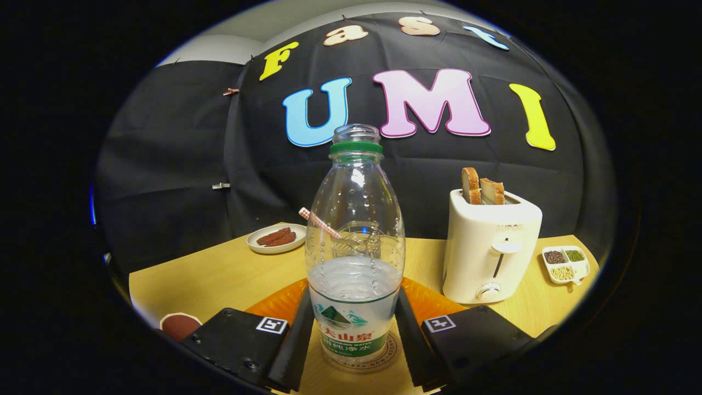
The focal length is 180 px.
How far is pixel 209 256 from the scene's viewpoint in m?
0.40

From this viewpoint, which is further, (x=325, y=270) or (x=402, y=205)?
(x=402, y=205)

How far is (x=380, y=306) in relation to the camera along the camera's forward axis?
9.5cm

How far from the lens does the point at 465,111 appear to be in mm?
403

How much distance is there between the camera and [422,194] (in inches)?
20.64

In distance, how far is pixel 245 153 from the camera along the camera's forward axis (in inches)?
32.38

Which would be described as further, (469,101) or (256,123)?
(256,123)

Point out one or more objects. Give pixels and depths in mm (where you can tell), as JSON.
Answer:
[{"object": "checked straw", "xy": [318, 222], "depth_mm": 100}, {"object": "clear plastic bottle", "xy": [356, 231]}, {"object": "white toaster", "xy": [490, 246], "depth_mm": 153}, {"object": "round printed coaster", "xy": [385, 360]}, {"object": "orange mat", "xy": [274, 302], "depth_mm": 96}]

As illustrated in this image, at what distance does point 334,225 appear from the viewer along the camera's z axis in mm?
97

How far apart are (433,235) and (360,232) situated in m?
0.51

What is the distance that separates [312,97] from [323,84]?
0.08m

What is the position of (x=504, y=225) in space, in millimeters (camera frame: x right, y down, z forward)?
(158, 26, 142)

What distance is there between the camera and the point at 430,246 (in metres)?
0.39

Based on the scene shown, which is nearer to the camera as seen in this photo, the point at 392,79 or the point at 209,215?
the point at 392,79

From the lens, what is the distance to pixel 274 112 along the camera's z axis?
68.5 cm

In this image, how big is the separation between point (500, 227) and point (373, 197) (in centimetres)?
15.5

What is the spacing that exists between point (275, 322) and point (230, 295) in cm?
29.8

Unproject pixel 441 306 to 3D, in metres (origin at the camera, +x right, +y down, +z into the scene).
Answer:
(0.055, 0.075, 0.087)
